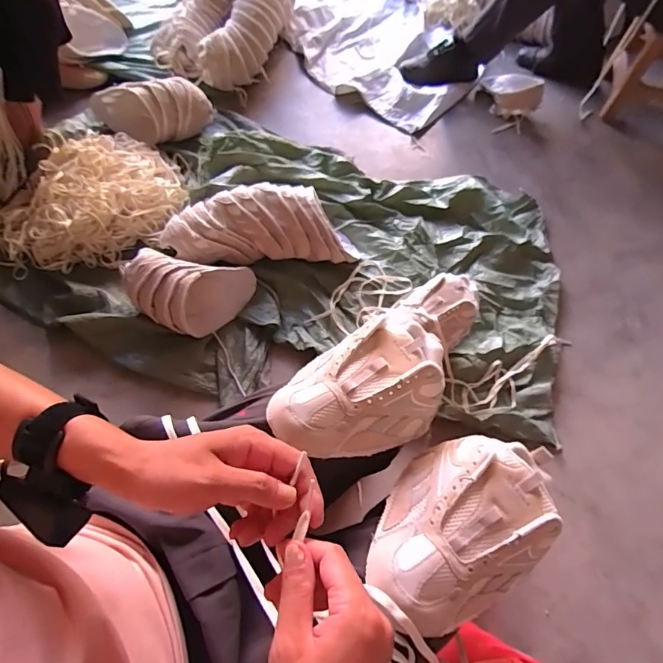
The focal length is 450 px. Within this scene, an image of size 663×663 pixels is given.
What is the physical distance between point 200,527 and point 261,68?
4.632 feet

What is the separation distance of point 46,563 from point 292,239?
2.829ft

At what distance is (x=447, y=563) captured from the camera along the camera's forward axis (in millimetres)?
416

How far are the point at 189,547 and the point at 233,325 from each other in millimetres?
668

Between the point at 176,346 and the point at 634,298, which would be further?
the point at 634,298

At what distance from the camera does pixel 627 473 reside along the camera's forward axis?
1036mm

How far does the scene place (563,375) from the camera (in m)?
1.133

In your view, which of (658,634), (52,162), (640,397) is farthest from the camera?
(640,397)

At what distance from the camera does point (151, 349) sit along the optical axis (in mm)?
963

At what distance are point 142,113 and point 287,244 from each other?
54.1 centimetres

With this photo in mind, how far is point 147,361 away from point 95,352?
11.3 centimetres

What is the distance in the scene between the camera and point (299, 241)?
108.8 cm

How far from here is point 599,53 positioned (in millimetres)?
1559

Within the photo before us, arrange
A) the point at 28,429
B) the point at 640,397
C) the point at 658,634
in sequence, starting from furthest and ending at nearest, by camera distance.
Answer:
the point at 640,397 → the point at 658,634 → the point at 28,429

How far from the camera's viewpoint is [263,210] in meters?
1.044

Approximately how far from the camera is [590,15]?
4.815ft

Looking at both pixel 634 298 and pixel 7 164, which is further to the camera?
pixel 634 298

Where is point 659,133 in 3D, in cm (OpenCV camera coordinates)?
(100.8, -60.9, 147.0)

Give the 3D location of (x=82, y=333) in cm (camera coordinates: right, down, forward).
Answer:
(-53.8, 0.4, 93.6)

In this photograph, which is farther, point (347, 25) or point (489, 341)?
point (347, 25)

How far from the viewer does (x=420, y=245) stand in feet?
3.941

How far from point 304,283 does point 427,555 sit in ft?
2.525

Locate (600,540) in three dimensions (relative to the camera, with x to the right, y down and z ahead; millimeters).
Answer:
(565, 442, 960)
